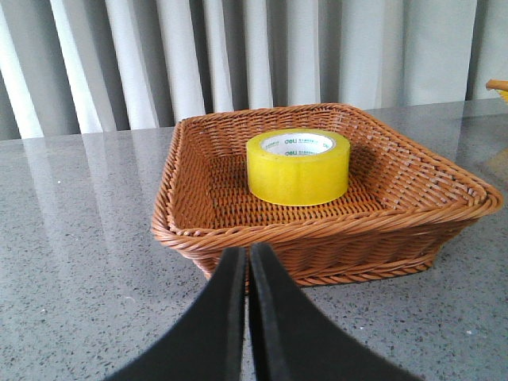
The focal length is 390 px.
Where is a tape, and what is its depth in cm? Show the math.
Position in the image: (297, 166)
Opposite edges: (247, 167), (348, 167)
Size in the image = 348 - 247 = 101 px
Actual size ~ 10.3 cm
Depth = focal length * actual size / size in the image = 390 * 10.3 / 101 = 39.8 cm
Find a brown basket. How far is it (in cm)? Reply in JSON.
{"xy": [409, 200], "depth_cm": 34.8}
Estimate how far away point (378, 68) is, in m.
0.738
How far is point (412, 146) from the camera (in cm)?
37.3
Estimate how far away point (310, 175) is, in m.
0.372
